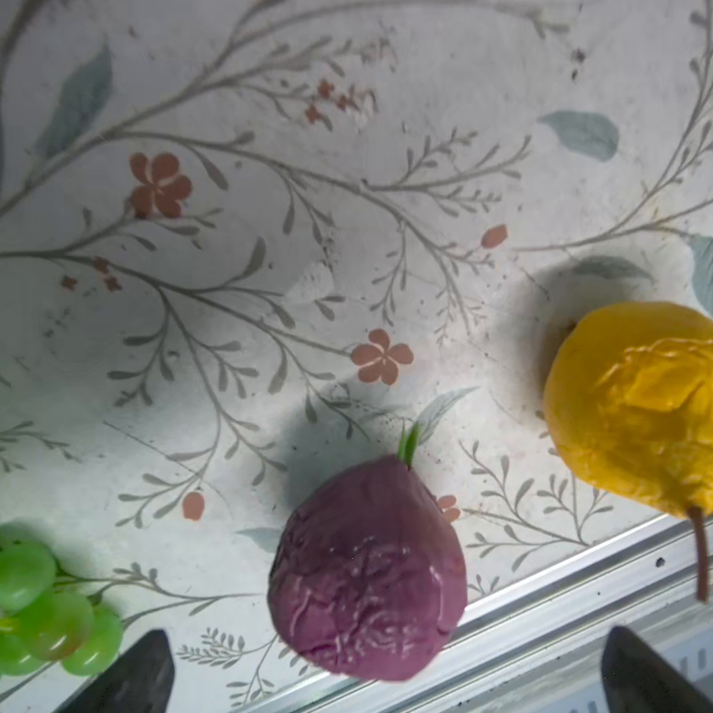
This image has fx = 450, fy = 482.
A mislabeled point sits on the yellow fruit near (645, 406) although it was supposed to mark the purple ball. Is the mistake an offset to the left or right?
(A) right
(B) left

(A)

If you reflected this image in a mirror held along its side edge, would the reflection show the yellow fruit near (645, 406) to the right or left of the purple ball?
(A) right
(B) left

(B)

